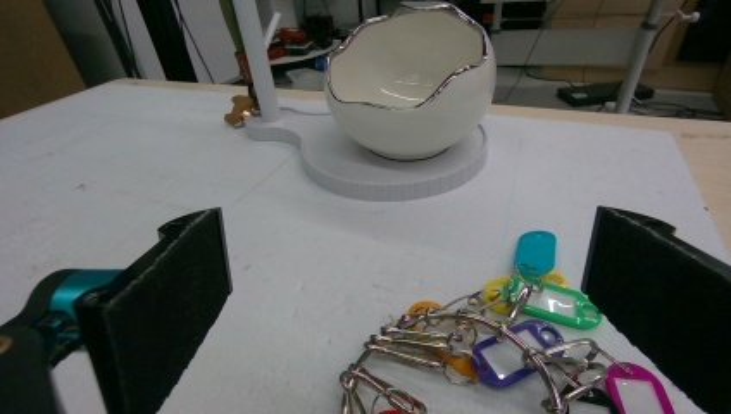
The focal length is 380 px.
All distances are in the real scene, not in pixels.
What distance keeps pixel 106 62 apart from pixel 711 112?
301.2 centimetres

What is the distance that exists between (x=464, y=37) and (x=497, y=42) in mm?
1573

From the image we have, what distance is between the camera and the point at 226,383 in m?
0.18

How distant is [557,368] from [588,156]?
219 millimetres

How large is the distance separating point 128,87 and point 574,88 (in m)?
2.14

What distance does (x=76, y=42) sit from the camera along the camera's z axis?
1.95m

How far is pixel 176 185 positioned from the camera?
1.091ft

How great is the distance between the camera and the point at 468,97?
259 mm

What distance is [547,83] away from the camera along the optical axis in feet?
7.31

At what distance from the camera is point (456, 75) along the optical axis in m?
0.24

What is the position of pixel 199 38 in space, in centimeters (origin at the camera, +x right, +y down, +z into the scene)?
(-95.8, -96.5, 214.7)

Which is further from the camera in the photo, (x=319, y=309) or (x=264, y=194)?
(x=264, y=194)

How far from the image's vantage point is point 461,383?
0.552 feet

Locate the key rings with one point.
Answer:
(499,344)

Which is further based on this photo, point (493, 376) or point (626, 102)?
point (626, 102)

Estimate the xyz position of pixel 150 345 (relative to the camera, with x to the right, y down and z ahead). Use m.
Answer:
(-0.035, 0.023, 0.060)

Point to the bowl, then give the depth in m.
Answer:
(412,78), 0.339 m

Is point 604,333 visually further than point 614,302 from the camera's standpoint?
Yes

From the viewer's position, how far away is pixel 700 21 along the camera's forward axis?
1.77 m
